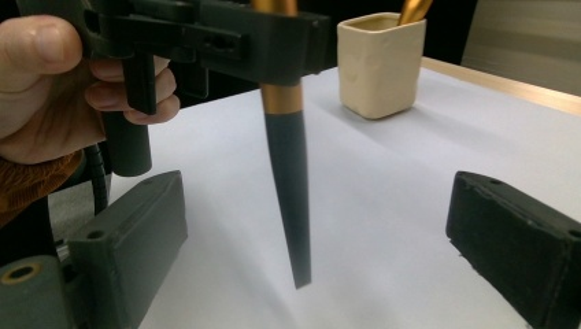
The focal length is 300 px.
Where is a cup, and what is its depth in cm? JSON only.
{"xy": [380, 47], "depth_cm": 31.8}
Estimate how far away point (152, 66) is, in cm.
12.1
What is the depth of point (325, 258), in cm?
21.8
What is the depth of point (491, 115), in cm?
35.2
